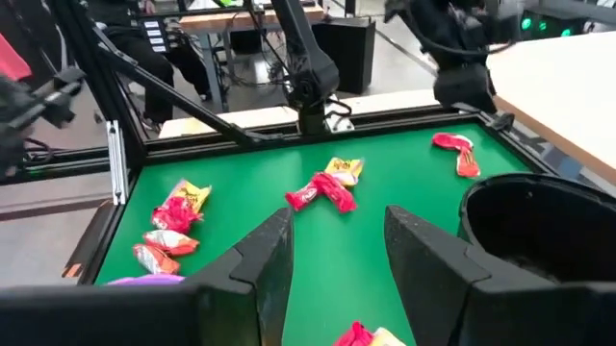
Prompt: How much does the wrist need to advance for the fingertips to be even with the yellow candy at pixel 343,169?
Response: The yellow candy at pixel 343,169: 16.7 inches.

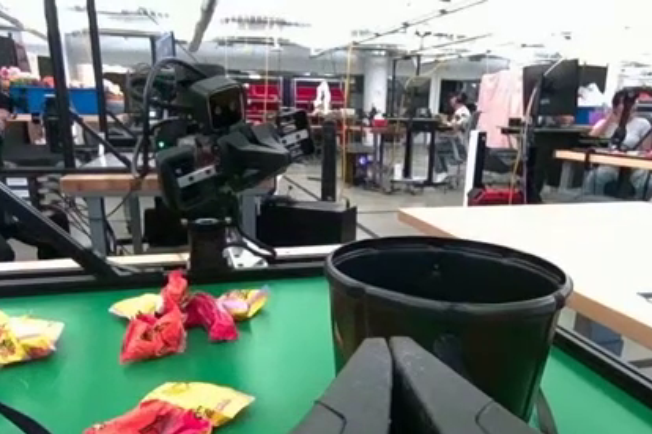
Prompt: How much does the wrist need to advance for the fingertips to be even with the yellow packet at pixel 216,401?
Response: The yellow packet at pixel 216,401: 10.1 inches.

